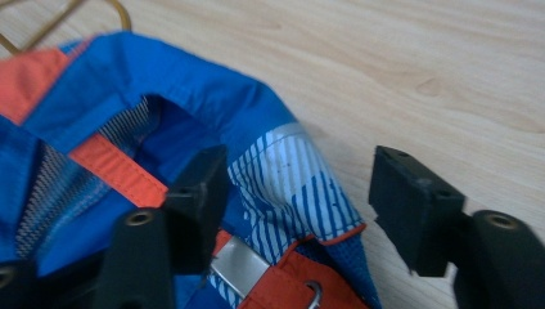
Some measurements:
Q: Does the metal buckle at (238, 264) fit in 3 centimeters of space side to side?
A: yep
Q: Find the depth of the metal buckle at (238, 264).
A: About 11 centimeters.
